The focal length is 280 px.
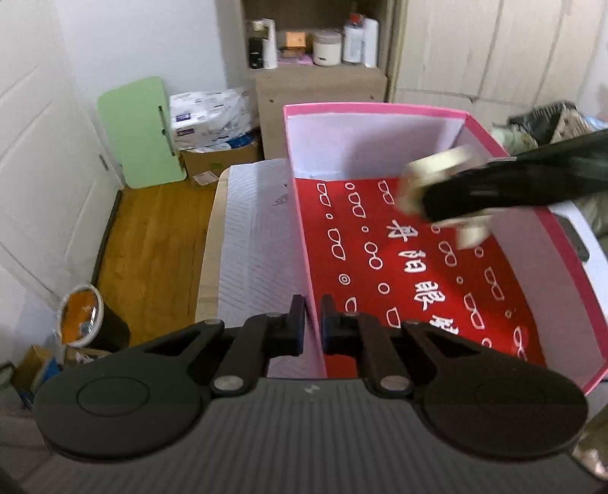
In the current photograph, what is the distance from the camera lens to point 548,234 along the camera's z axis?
0.593 ft

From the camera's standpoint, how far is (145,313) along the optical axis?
2.943 feet

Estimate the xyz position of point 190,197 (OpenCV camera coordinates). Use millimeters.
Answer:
(-557, -152, 1226)

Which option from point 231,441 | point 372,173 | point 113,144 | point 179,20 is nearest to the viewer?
point 231,441

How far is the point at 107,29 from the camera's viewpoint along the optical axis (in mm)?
716

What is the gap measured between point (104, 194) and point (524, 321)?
4.826 ft

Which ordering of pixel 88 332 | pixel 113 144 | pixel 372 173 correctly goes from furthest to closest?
pixel 113 144
pixel 88 332
pixel 372 173

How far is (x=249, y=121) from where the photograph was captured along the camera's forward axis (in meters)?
1.06

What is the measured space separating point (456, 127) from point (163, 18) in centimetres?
113.8

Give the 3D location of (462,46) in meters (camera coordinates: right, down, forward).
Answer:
(0.507, -0.634, 0.746)

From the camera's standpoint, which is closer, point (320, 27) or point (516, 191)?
point (516, 191)

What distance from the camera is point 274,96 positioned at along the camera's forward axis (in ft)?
2.87

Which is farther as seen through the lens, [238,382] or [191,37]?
[191,37]

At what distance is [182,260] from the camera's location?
1.03 m

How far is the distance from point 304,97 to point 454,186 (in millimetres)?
887

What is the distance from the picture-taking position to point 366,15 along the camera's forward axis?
33.15 inches

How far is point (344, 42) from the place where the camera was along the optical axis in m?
0.83

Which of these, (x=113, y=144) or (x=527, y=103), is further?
(x=113, y=144)

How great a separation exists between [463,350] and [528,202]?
0.192 feet

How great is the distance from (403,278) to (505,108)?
3.843 feet

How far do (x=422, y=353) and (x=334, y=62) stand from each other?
0.99 meters

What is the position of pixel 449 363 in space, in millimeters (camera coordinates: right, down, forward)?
(35, 34, 64)

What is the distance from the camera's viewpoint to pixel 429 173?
0.15 metres
